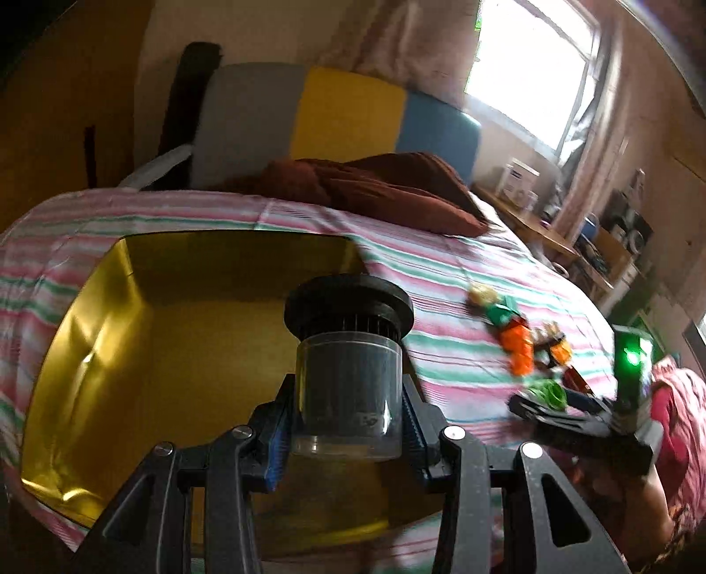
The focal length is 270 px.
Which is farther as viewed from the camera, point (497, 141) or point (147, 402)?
point (497, 141)

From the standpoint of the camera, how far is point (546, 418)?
16.0 cm

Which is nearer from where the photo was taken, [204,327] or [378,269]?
[204,327]

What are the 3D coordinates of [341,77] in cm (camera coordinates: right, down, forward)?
(-2.2, -83.0, 71.4)

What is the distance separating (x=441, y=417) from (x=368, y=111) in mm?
1031

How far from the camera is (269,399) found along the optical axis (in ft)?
0.64

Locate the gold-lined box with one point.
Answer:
(88, 336)

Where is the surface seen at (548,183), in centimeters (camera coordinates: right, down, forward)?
(131.1, -81.8, 126.9)

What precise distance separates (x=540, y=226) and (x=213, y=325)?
1.43m

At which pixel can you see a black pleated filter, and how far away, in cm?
(349, 353), 9.0 cm

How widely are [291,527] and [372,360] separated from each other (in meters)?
0.14

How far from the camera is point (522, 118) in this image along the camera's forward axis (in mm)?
1046

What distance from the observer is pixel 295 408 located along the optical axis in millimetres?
92

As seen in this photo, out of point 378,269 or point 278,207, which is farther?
point 278,207

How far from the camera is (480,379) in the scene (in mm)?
264

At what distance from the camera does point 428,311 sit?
1.070 feet

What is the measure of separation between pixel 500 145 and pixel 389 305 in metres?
1.62

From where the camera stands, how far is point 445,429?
0.07 m

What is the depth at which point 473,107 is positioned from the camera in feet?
3.28
